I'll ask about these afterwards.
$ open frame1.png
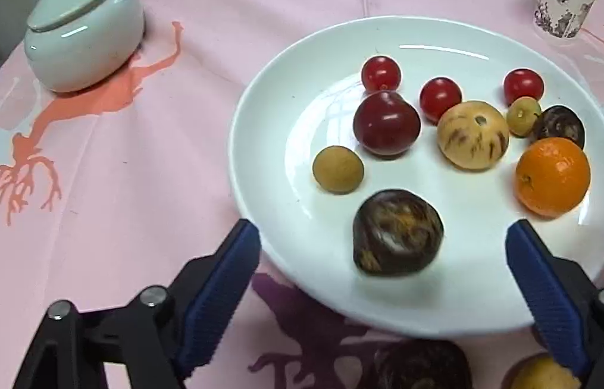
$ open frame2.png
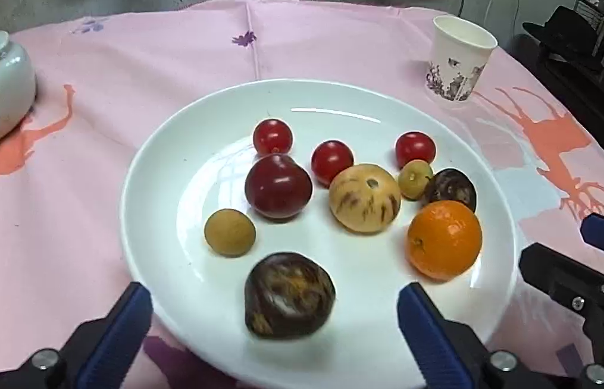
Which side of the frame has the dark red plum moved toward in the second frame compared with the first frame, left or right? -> Left.
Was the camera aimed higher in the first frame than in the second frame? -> No.
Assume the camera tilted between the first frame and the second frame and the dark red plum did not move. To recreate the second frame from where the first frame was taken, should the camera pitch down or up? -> Up.
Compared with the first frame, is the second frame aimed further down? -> No.
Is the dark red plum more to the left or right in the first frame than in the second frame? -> Right.
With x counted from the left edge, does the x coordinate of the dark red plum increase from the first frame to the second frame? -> No.
